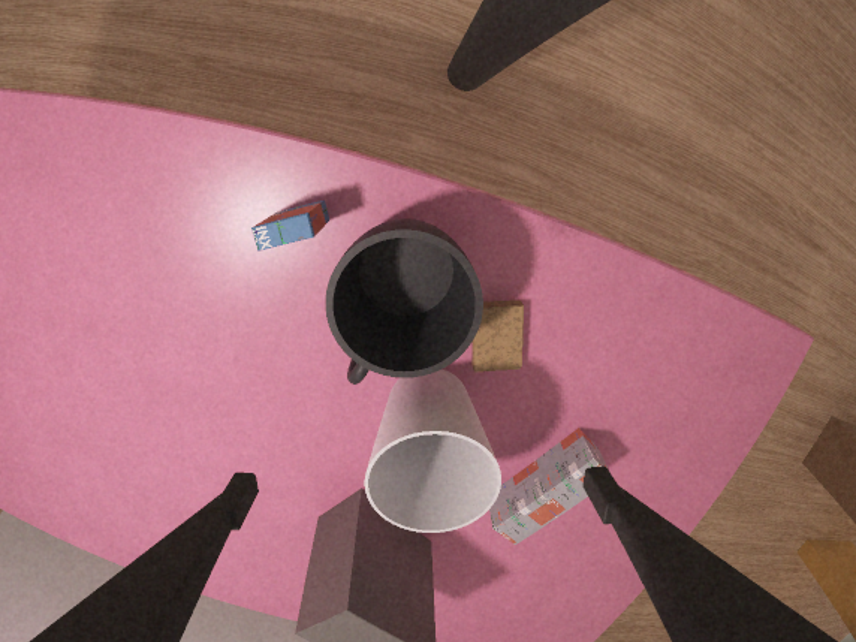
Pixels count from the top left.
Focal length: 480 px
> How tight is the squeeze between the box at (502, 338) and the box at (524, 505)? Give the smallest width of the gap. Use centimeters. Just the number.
9.7
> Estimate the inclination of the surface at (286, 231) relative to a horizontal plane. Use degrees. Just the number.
0
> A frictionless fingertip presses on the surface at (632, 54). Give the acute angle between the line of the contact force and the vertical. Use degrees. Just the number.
0
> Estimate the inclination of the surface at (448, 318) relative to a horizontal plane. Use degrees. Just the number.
83
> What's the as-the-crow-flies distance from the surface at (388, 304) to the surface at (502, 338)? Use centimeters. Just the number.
9.4
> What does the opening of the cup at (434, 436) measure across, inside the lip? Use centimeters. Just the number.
8.9
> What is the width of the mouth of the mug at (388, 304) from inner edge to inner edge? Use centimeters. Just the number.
8.8
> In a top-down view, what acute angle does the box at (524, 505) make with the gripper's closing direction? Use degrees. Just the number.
43
